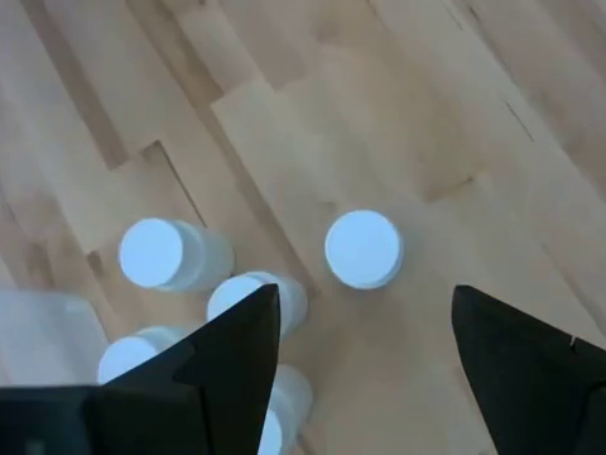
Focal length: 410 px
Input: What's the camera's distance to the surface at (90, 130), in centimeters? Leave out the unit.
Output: 31.0
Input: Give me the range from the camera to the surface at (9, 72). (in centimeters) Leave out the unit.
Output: 32.9
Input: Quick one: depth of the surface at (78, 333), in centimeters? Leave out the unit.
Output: 29.1
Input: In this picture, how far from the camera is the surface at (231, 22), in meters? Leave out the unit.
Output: 0.300
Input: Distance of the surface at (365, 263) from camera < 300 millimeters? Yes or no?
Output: Yes
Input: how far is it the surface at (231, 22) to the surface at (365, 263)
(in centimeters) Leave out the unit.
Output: 21.4
